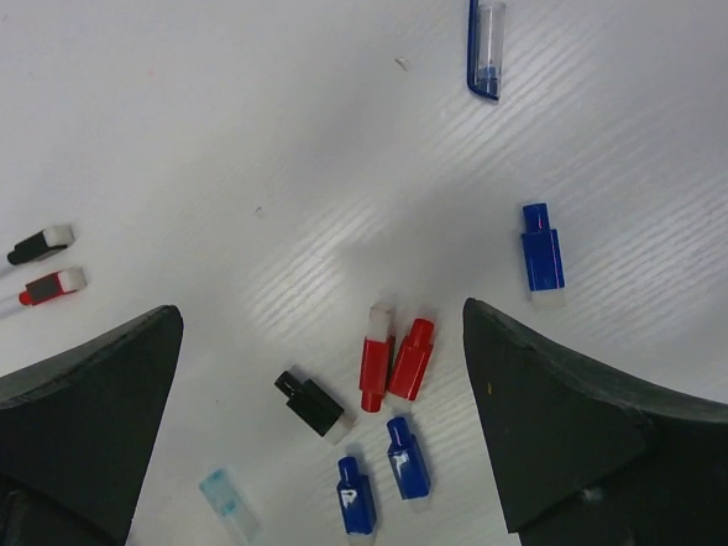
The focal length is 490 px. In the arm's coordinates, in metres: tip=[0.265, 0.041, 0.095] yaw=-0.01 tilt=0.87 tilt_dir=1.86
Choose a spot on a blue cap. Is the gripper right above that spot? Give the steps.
Blue cap: at (355, 495)
Spot straight below the gripper: (379, 287)
Error right in the picture ~ -0.011 m
Error up in the picture ~ -0.096 m
Picture right, in the arm's axes = (cos(yaw), sin(yaw)) = (cos(-0.01), sin(-0.01)) = (1.000, -0.010)
Picture up, in the arm's axes = (-sin(yaw), cos(yaw)) = (0.010, 1.000)
Move = error right * picture right + error up * picture up = -0.011 * (1.000, -0.010) + (-0.096) * (0.010, 1.000) = (-0.012, -0.096) m
Target = tip + move = (0.265, 0.041) + (-0.012, -0.096) = (0.253, -0.055) m
Distance to move = sqrt((-0.012)**2 + (-0.096)**2) = 0.097 m
Lined up (within 0.02 m)? 0.097 >= 0.02, so no
